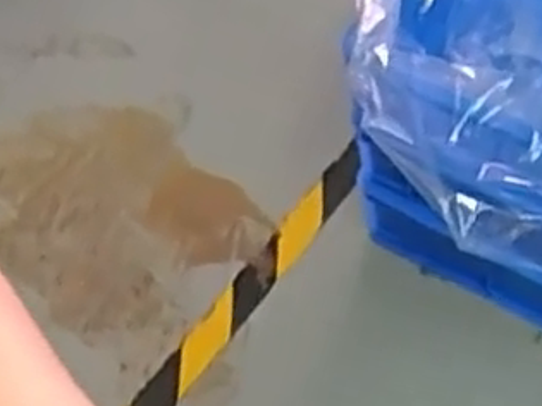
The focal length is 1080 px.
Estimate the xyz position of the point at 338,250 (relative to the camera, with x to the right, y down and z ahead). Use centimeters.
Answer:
(7.3, 5.1, 117.1)

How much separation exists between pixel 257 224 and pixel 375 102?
37.5 cm

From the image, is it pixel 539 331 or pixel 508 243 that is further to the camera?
pixel 539 331

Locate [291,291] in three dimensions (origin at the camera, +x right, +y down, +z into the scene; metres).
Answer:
(0.023, 0.094, 1.165)

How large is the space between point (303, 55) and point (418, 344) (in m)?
0.819

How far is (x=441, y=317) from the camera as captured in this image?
1126 millimetres

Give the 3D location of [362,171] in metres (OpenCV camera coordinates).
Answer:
(0.094, -0.033, 1.109)

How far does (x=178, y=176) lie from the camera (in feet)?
4.032

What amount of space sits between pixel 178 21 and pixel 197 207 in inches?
28.84

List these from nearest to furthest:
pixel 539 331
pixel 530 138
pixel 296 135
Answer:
pixel 530 138, pixel 539 331, pixel 296 135

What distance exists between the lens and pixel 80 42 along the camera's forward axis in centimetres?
143.7

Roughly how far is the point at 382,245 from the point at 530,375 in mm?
206

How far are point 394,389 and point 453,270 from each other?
0.448ft

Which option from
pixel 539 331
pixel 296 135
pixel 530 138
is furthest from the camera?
pixel 296 135

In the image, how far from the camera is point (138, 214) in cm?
121.0

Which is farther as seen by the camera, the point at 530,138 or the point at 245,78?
the point at 245,78

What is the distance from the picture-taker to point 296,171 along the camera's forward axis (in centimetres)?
183.3

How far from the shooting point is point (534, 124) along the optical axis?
2.701 feet

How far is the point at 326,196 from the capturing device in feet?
3.898

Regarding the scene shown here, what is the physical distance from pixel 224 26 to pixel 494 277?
2.981ft

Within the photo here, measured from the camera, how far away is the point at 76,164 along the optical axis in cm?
125.7

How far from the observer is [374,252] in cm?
115.9

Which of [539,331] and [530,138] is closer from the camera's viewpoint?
[530,138]
